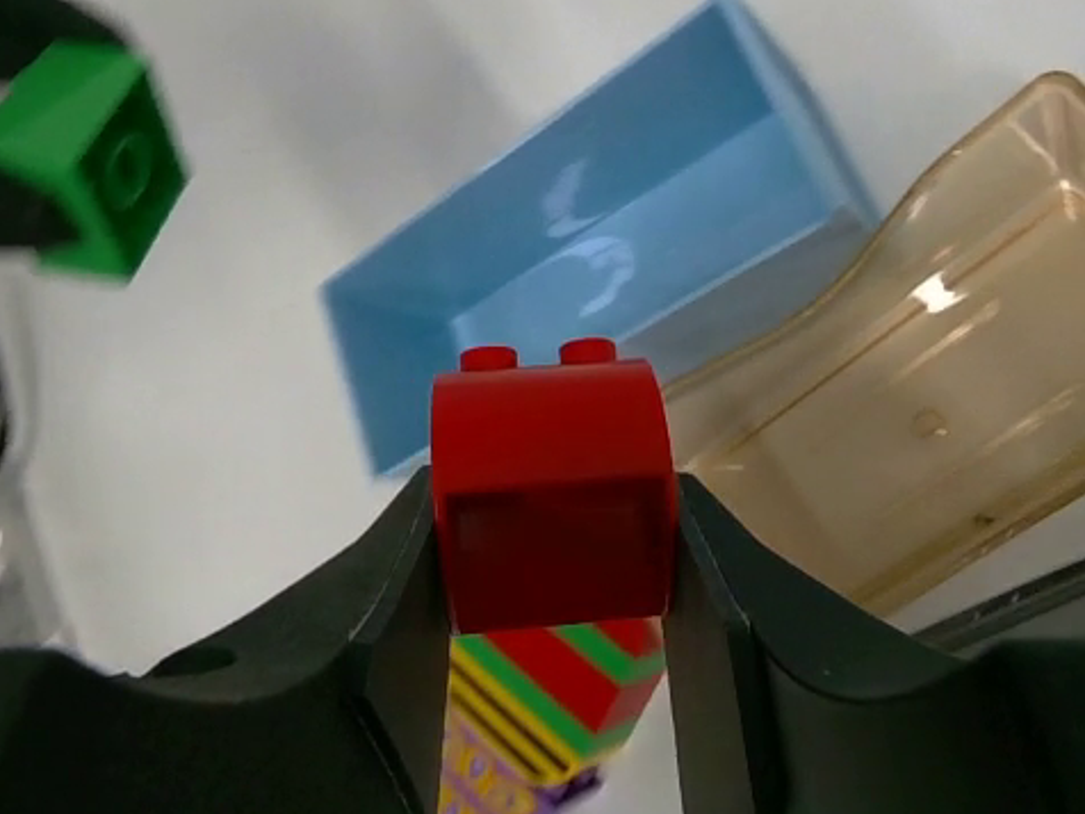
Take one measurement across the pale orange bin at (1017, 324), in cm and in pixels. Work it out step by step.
Real size ≈ 9.2 cm
Edges: (873, 239), (1084, 493)
Size in pixels = √((1084 - 873)² + (493 - 239)²) = 330 px
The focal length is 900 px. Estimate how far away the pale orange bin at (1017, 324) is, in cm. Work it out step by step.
Distance from the camera = focal length · real size / size in pixels = 900 · 9.2 / 330 = 25.1 cm
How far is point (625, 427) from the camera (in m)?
0.12
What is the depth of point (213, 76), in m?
0.48
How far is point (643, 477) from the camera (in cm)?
11.5
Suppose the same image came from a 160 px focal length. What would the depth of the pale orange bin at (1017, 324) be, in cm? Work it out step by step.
Distance from the camera = focal length · real size / size in pixels = 160 · 9.2 / 330 = 4.5 cm
